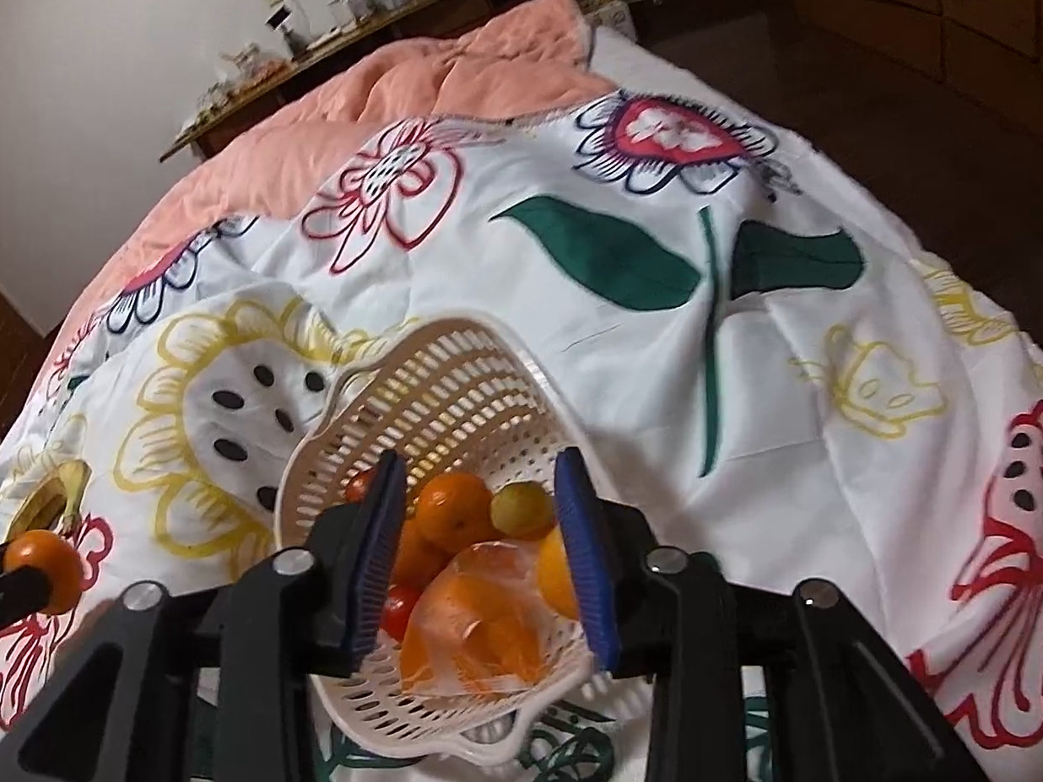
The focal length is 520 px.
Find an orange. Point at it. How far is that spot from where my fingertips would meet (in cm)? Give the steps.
Where the fingertips would meet: at (485, 473), depth ≈ 12.9 cm
Orange: at (453, 503), depth ≈ 22.9 cm
Forward = object depth - fingertip depth = 22.9 - 12.9 = 10.0 cm
Right of the fingertips ≈ -1.4 cm
Down from the fingertips ≈ 4.2 cm
Straight-line distance = √(forward² + right² + down²) = √(10.0² + (-1.4)² + 4.2²) = 10.9 cm
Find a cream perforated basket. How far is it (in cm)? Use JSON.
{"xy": [458, 392], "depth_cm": 25.3}
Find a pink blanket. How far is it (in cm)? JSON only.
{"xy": [280, 171], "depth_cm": 69.4}
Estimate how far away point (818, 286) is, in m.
0.261
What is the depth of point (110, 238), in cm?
272.4
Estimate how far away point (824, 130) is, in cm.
131.7
